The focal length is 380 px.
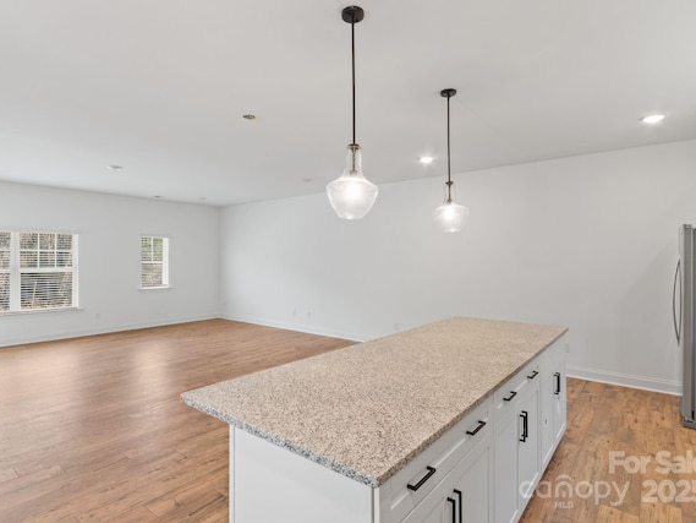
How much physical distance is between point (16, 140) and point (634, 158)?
21.4 ft

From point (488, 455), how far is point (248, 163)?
4314 mm

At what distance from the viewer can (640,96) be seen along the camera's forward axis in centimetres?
287

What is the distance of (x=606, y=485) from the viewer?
2.40 metres

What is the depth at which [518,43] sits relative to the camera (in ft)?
7.15

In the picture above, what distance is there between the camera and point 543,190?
4736 millimetres

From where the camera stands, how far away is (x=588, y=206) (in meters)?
4.43

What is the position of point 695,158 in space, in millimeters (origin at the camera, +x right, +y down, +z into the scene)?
(3504, -1037, 3872)

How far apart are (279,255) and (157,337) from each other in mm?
2688

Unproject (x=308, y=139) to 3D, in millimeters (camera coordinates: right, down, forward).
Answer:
(-403, -1252, 3878)

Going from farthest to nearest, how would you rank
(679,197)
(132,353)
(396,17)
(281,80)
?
1. (132,353)
2. (679,197)
3. (281,80)
4. (396,17)

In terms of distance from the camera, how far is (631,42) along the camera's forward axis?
7.12ft

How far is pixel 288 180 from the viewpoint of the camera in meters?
5.92

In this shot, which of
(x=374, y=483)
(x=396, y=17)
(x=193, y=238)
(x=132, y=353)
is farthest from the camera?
(x=193, y=238)

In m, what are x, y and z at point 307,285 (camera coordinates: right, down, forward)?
(-0.78, 0.47, 7.25)

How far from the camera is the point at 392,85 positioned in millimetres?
2701

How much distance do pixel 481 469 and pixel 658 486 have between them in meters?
1.73

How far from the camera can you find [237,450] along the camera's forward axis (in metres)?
1.37

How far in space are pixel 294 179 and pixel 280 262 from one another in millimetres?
2346

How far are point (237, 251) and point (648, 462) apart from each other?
301 inches

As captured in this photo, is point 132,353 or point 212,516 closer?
point 212,516

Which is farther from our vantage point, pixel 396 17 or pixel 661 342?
pixel 661 342
